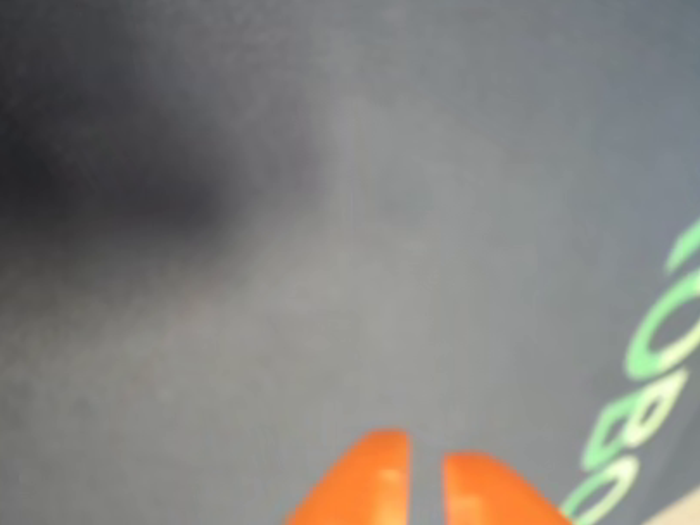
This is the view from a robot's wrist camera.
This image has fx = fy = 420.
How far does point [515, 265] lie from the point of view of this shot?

17.7 cm.

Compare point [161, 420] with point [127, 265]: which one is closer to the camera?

Point [127, 265].

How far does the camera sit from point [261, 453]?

17.4 cm.

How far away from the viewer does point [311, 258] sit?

14.5 cm.

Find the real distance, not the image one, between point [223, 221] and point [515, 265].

11.9 cm.

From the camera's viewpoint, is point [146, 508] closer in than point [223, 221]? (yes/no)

No.

